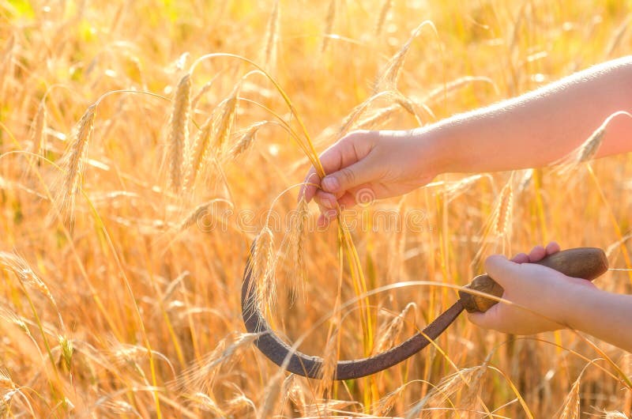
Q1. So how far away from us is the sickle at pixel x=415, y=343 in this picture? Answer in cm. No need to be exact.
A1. 86 cm.

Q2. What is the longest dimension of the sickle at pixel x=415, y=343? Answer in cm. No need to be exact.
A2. 33 cm.

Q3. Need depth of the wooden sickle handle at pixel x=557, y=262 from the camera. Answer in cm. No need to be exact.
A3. 85 cm.

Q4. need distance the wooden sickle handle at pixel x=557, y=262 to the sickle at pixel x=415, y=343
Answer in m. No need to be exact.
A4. 0.15 m.

